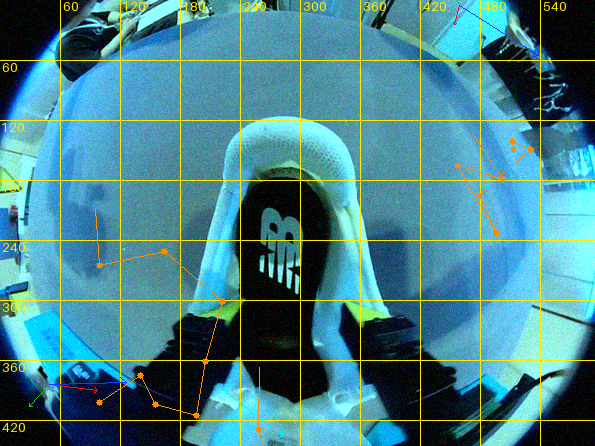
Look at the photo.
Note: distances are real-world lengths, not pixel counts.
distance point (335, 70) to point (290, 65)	52 mm.
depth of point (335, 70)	173 mm.
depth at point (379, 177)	176 mm.
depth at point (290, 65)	170 mm.
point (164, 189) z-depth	166 mm.
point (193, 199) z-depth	168 mm.
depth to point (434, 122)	179 mm.
